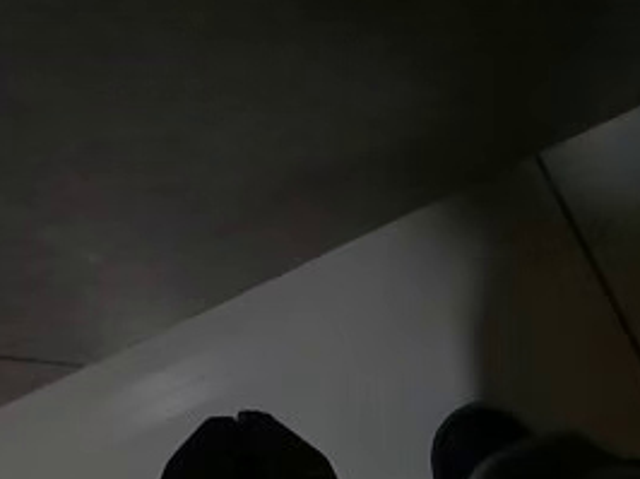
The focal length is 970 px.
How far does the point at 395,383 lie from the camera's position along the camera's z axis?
25.03 inches

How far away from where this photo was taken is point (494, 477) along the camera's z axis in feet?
1.23

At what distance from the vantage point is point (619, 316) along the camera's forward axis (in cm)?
63.1

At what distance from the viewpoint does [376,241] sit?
646 mm

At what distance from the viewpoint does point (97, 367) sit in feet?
2.13

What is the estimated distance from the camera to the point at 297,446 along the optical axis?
3.92 inches

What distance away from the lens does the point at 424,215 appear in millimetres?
642

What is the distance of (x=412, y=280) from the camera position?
25.27 inches

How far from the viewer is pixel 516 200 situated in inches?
25.23
